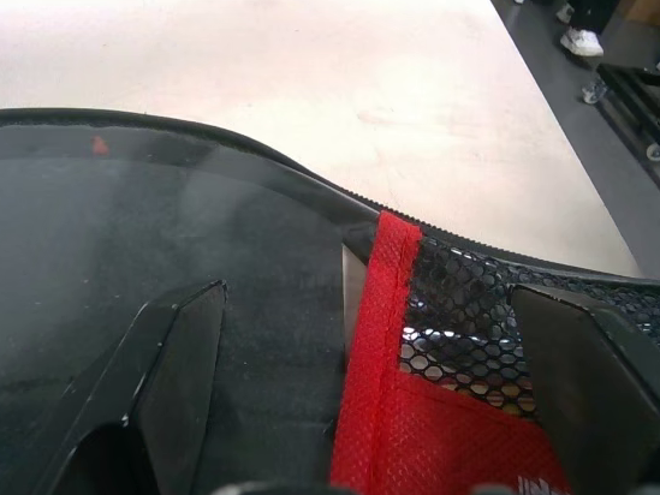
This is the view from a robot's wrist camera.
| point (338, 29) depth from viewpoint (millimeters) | 255 |
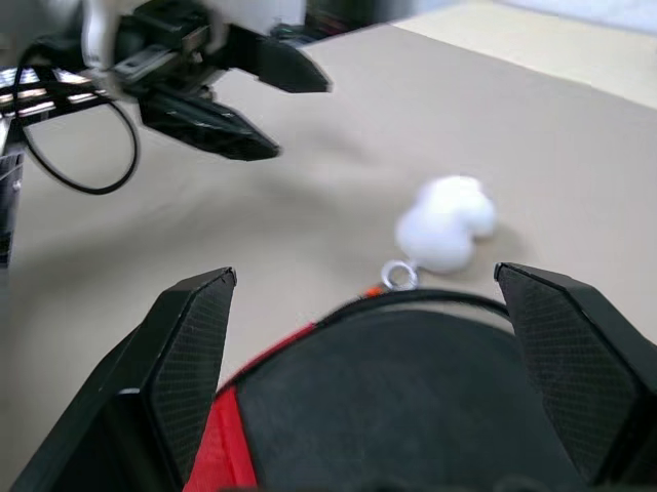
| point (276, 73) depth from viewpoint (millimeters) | 269 |
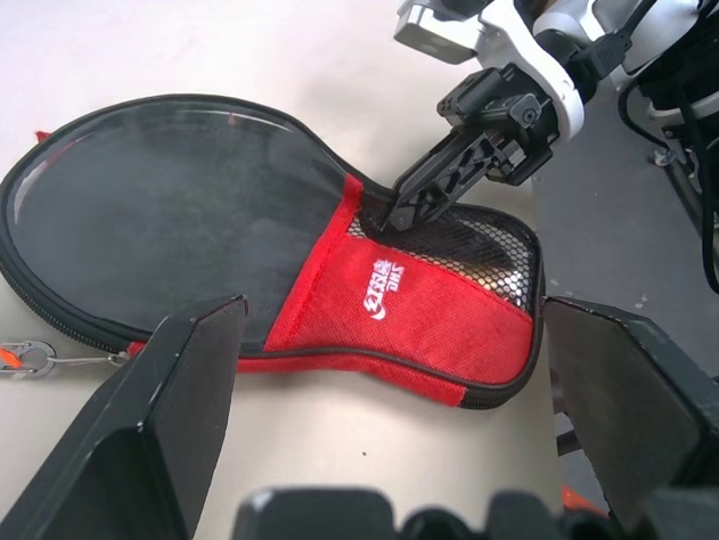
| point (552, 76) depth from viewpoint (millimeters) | 209 |
